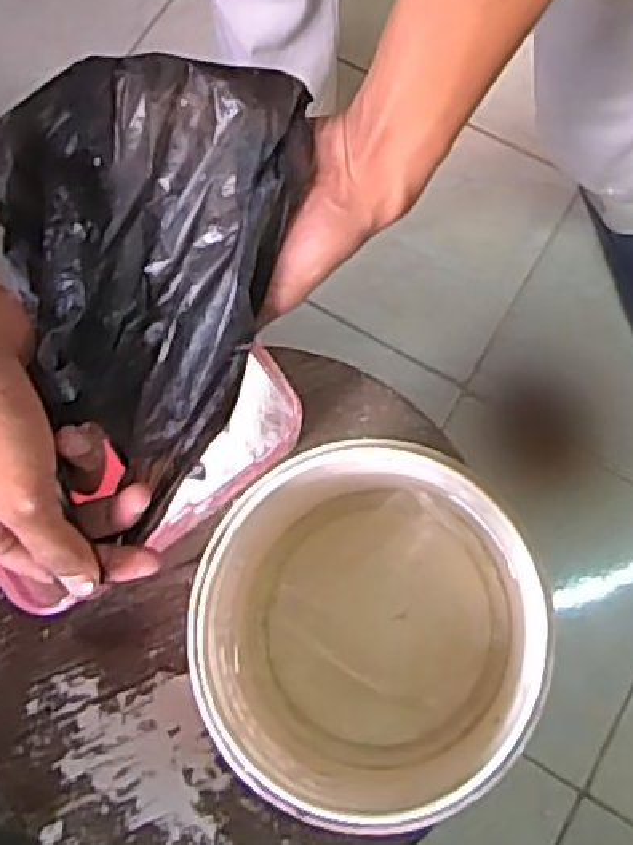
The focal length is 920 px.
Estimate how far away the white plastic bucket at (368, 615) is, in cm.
46.4
